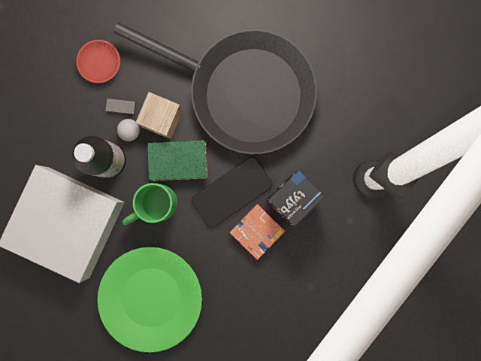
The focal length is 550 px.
the box located at (x=257, y=232) z distance from camera:
41.4 inches
camera depth of the bowl located at (x=98, y=61):
42.8 inches
the point at (x=134, y=252) depth estimate:
41.5 inches
distance from the point at (x=134, y=252) to the box located at (x=257, y=232):
9.5 inches
